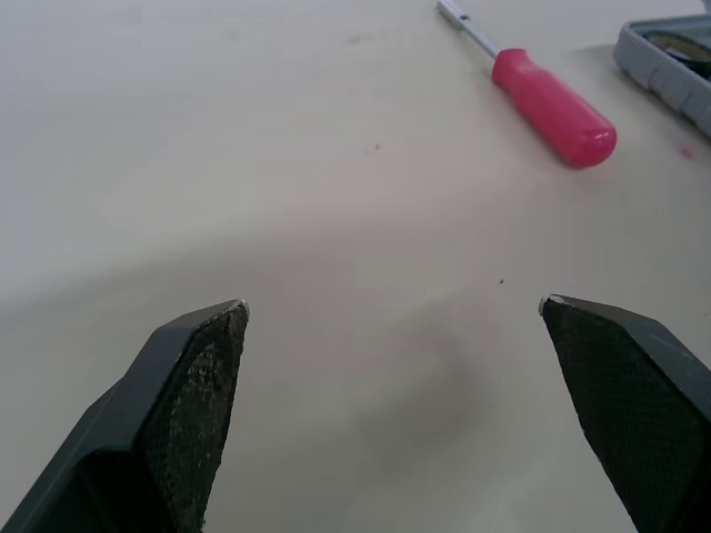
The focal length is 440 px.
How far is point (559, 90) from where the picture was taken?
roughly 200 mm
Which has the larger distance to the camera, point (448, 314) or point (631, 379)?
point (448, 314)
depth of point (494, 514) relative to point (673, 372), how much more
roughly 32 mm
